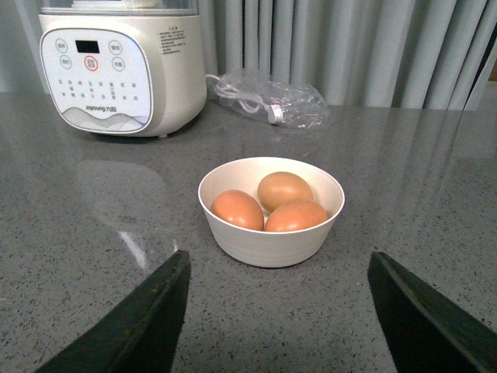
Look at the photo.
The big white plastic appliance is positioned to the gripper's left.
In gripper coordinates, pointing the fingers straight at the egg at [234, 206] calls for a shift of 0.8 inches to the left and 2.4 inches down.
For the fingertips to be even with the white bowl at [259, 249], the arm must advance 3.6 inches.
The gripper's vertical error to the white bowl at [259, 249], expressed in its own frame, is 2.9 inches down.
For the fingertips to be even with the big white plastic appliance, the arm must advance 12.8 inches.
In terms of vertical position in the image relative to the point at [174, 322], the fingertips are further up.
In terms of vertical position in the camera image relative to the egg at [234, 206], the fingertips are further down.
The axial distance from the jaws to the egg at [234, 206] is 5.0 inches.
